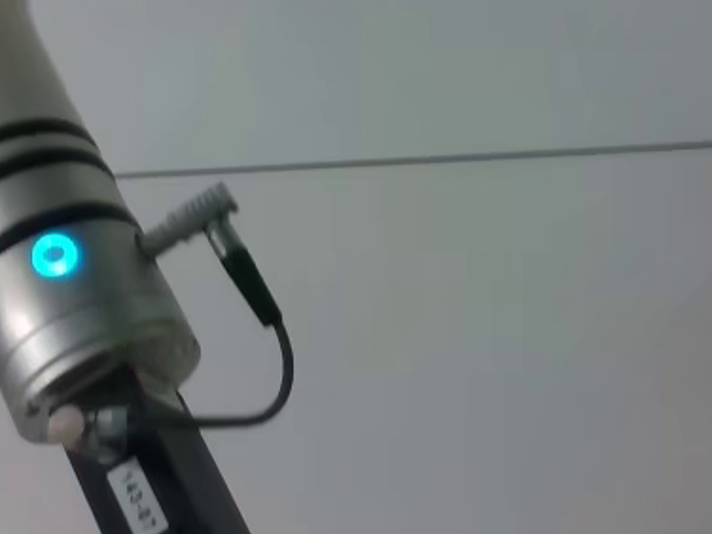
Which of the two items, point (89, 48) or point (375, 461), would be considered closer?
point (375, 461)

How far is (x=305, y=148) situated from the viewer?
2.187 ft

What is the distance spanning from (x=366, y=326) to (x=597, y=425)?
12.6 centimetres

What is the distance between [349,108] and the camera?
674 mm

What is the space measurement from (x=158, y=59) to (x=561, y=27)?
26.0 cm

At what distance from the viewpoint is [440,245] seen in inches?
23.63

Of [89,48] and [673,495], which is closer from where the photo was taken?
[673,495]

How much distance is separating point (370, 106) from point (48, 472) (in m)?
0.271

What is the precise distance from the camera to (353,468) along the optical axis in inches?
21.41

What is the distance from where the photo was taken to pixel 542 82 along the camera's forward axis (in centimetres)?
64.7

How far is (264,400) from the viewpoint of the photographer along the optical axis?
58.1 cm

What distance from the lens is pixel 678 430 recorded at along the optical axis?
0.512 meters

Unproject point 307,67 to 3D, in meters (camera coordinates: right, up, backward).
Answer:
(-0.029, 0.123, -0.702)

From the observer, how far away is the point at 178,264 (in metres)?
0.645

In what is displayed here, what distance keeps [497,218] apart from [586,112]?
8.1cm

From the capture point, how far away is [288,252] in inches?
24.67

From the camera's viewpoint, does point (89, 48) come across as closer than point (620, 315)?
No

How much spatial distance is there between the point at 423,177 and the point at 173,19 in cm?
23.9

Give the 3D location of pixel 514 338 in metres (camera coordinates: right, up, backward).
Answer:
(0.075, -0.034, -0.558)

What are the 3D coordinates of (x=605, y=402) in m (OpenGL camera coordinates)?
(0.111, -0.060, -0.527)

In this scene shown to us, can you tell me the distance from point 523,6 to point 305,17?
0.137m
